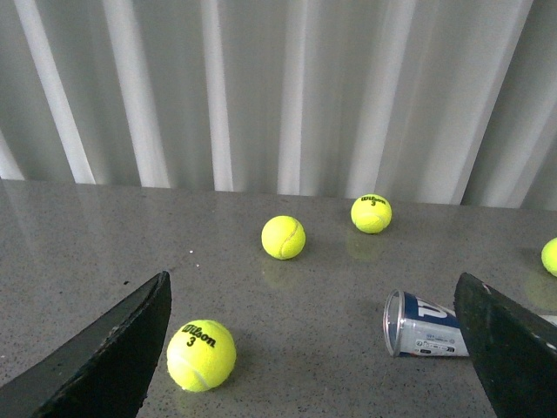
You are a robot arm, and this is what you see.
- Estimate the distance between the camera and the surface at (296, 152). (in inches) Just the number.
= 26.4
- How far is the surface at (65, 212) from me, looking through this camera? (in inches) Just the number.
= 24.4
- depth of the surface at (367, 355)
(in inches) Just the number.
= 15.6
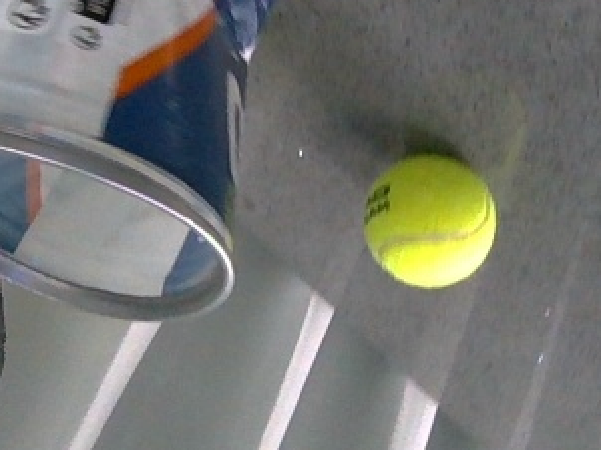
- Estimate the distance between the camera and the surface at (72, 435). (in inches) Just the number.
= 18.7
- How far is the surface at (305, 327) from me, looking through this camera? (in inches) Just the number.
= 24.7
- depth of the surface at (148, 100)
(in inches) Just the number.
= 5.5
